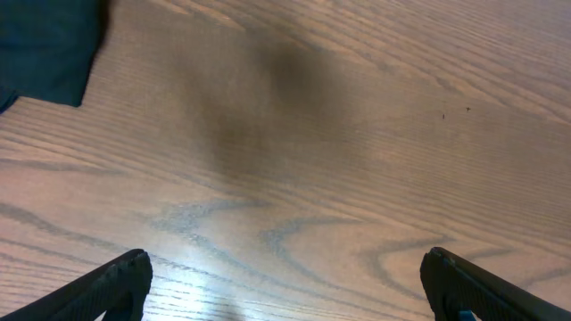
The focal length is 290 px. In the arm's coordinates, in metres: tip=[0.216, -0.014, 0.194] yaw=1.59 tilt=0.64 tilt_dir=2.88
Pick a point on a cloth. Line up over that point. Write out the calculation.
Cloth: pixel (50, 31)
Where the gripper would land: (246, 224)
Gap right in the picture ≈ -0.181 m
Gap up in the picture ≈ 0.172 m
Picture right, in the arm's axes = (cos(yaw), sin(yaw)) = (cos(1.59), sin(1.59)) = (-0.019, 1.000)
Picture up, in the arm's axes = (-sin(yaw), cos(yaw)) = (-1.000, -0.019)
Move = gap right × picture right + gap up × picture up = -0.181 × (-0.019, 1.000) + 0.172 × (-1.000, -0.019) = (-0.169, -0.184) m
Target = tip + move = (0.216, -0.014) + (-0.169, -0.184) = (0.047, -0.198) m
Distance to move = √((-0.169)² + (-0.184)²) = 0.250 m
Lined up before the move (within 0.02 m)? 0.250 ≥ 0.02, so no
